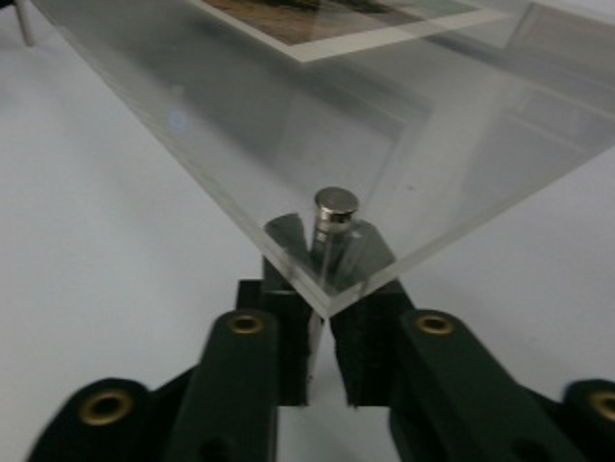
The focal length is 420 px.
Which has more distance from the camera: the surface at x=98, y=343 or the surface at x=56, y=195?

surface at x=56, y=195

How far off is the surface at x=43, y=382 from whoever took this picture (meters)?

0.123

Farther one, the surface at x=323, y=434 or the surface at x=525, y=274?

surface at x=525, y=274

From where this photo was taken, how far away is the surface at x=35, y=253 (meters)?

0.155

